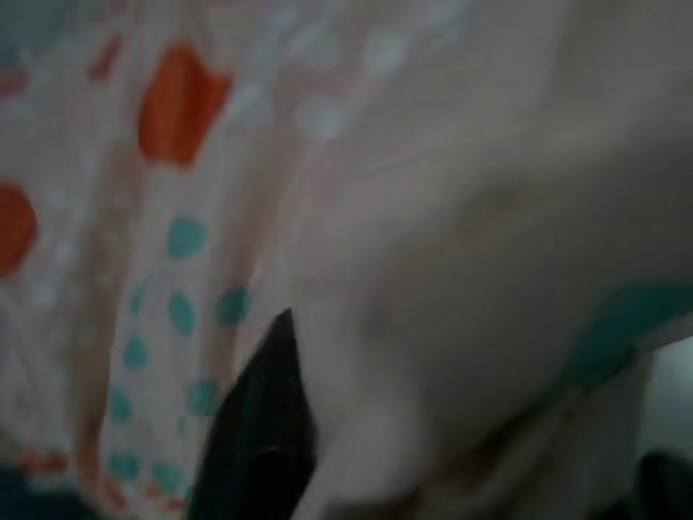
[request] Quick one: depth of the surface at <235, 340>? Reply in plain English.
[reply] Close to 104 millimeters.
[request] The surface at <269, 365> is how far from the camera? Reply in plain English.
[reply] I'd say 73 millimeters.
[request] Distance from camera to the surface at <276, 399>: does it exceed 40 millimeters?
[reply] yes
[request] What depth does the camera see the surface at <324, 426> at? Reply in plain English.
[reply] Approximately 72 millimeters.
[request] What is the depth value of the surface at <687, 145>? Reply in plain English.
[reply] Approximately 79 millimeters.
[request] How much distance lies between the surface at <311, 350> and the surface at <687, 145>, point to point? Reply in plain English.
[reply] They're about 76 millimeters apart.
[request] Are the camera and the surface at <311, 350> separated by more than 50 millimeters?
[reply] yes
